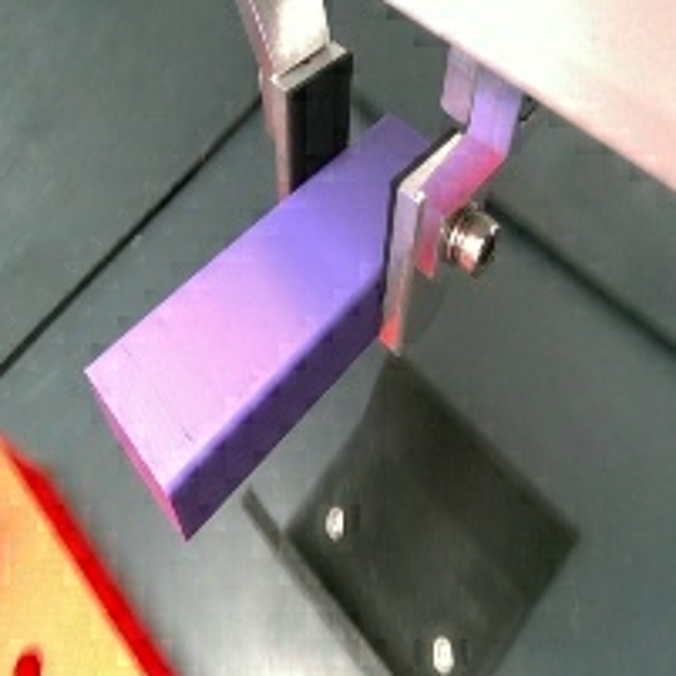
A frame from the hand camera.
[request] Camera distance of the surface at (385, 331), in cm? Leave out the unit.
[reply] 15.5
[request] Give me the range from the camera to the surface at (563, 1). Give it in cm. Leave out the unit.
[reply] 6.5
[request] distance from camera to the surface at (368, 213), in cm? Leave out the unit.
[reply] 15.4
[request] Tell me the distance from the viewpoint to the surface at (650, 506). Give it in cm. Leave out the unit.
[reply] 28.9
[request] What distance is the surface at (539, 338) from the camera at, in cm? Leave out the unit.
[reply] 33.4
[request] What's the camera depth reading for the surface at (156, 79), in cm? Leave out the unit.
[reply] 38.8
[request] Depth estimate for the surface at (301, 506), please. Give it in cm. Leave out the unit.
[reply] 30.1
